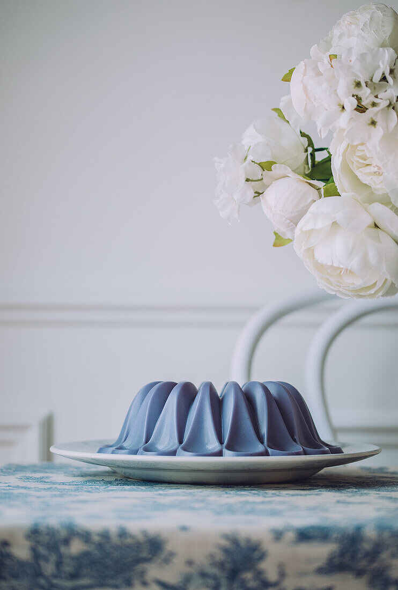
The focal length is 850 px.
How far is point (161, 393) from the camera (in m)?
0.823
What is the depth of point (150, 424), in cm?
80.0
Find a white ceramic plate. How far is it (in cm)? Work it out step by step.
Position in the image: (213, 464)
Edge pixels: (50, 449), (375, 454)
Apparent size = √((375 − 50)² + (454 − 449)²) = 325 px
Physical size ≈ 28.5 cm
Distance from the camera = focal length × physical size / apparent size = 850 × 28.5 / 325 = 74.5 cm
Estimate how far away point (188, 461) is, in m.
0.707
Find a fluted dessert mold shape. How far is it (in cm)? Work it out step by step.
Position in the image: (218, 422)
Edge pixels: (124, 422), (340, 448)
Apparent size = √((340 − 124)² + (448 − 422)²) = 218 px
Physical size ≈ 20.2 cm
Distance from the camera = focal length × physical size / apparent size = 850 × 20.2 / 218 = 78.8 cm
